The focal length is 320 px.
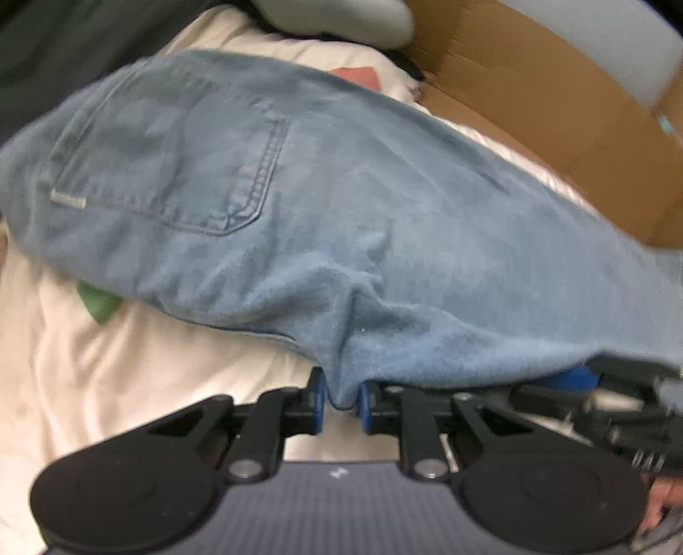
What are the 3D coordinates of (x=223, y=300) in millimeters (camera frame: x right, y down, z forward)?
(-48, 5, 123)

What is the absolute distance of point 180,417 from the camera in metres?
0.08

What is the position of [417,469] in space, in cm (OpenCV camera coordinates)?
(1.5, 3.7, 5.6)

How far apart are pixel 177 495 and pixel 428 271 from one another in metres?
0.12

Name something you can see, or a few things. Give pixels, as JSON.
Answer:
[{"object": "cream bed sheet", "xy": [106, 363]}]

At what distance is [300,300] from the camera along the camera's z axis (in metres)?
0.12

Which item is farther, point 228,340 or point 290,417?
point 228,340

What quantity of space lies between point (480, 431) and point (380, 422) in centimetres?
3.3

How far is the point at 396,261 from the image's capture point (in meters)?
0.13

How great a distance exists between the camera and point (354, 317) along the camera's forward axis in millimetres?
124

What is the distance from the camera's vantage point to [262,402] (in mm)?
88

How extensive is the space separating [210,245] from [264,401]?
0.230 feet

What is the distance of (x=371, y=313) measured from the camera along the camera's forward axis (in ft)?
0.41

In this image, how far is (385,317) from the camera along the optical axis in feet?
0.41

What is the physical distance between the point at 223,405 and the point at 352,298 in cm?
6.2

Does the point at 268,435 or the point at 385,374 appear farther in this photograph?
the point at 385,374

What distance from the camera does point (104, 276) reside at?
11.7cm

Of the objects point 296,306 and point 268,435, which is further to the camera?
point 296,306
